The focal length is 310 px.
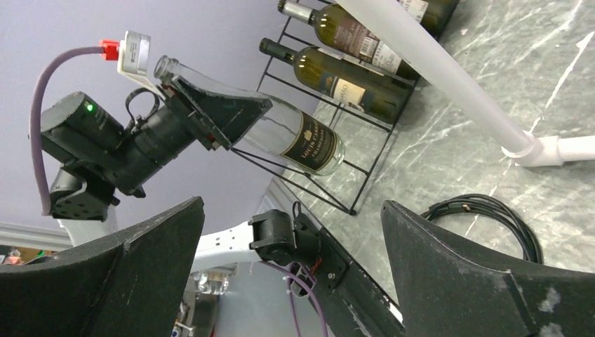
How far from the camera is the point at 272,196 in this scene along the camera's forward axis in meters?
0.843

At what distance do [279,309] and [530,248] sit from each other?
1.638 ft

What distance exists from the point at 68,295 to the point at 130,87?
698 mm

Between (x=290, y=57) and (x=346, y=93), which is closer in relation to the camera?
(x=346, y=93)

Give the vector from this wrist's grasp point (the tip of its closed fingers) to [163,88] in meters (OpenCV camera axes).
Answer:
(-0.151, -0.106, 0.189)

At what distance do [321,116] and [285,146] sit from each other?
0.376m

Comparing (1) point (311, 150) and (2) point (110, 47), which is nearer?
(2) point (110, 47)

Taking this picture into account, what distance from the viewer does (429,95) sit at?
0.529 metres

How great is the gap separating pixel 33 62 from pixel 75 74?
6.4cm

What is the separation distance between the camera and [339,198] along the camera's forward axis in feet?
2.058

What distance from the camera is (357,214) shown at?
22.60 inches

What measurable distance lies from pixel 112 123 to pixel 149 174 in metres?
0.072

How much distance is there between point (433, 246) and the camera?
0.089m

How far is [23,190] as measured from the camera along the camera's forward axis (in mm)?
632

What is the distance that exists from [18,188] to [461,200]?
835 mm

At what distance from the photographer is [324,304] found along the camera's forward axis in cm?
56.3

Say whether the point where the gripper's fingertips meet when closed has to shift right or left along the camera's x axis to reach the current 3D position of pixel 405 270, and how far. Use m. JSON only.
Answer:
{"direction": "right", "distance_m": 0.044}

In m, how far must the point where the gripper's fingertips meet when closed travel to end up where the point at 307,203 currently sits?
0.563

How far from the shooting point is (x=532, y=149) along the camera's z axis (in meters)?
0.331

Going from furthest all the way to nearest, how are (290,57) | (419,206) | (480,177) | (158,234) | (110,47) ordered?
(290,57), (419,206), (480,177), (110,47), (158,234)

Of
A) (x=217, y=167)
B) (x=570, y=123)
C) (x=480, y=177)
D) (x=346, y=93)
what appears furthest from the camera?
(x=217, y=167)

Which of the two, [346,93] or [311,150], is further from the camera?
[346,93]

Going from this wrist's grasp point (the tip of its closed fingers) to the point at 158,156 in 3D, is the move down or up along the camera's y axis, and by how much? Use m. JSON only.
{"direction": "up", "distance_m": 0.031}

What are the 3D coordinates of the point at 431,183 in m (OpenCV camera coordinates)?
(0.199, 0.026, 0.469)

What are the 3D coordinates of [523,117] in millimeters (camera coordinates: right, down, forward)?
(288, -65, 394)

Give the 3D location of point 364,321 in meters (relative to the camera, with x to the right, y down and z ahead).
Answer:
(0.098, 0.247, 0.483)

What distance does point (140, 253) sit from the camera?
93 millimetres
